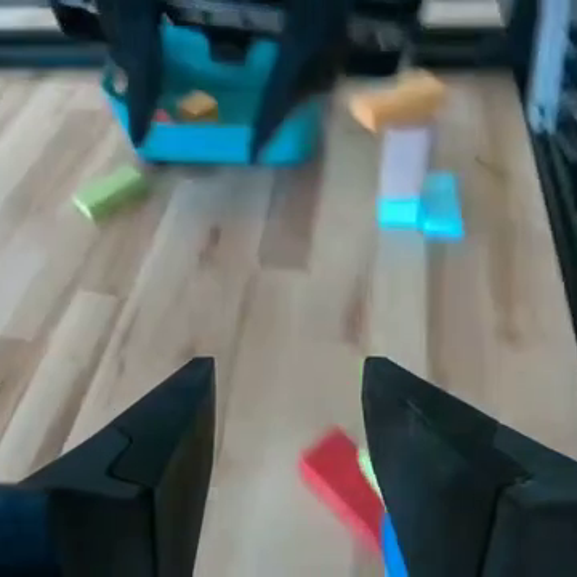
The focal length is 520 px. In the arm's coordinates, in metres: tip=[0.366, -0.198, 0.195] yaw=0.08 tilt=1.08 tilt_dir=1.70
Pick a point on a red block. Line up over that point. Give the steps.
Red block: at (330, 472)
Where the gripper would land: below the picture
Offset right in the picture: about 0.020 m
Offset up in the picture: about 0.059 m
Picture right, in the arm's axes = (cos(yaw), sin(yaw)) = (cos(0.08), sin(0.08)) = (0.997, 0.080)
Picture up, in the arm's axes = (-sin(yaw), cos(yaw)) = (-0.080, 0.997)
Move = offset right * picture right + offset up * picture up = 0.020 * (0.997, 0.080) + 0.059 * (-0.080, 0.997) = (0.015, 0.060) m
Target = tip + move = (0.366, -0.198) + (0.015, 0.060) = (0.381, -0.138) m
Length of the move = sqrt(0.015^2 + 0.060^2) = 0.062 m
Lined up before the move (within 0.02 m)? 0.062 >= 0.02, so no
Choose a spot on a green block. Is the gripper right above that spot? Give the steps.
Green block: at (121, 186)
Where the gripper would land: below the picture
Offset right in the picture: about -0.140 m
Offset up in the picture: about 0.323 m
Picture right, in the arm's axes = (cos(yaw), sin(yaw)) = (cos(0.08), sin(0.08)) = (0.997, 0.080)
Picture up, in the arm's axes = (-sin(yaw), cos(yaw)) = (-0.080, 0.997)
Move = offset right * picture right + offset up * picture up = -0.140 * (0.997, 0.080) + 0.323 * (-0.080, 0.997) = (-0.165, 0.311) m
Target = tip + move = (0.366, -0.198) + (-0.165, 0.311) = (0.201, 0.113) m
Length of the move = sqrt((-0.165)^2 + 0.311^2) = 0.352 m
Lined up (within 0.02 m)? 0.352 >= 0.02, so no
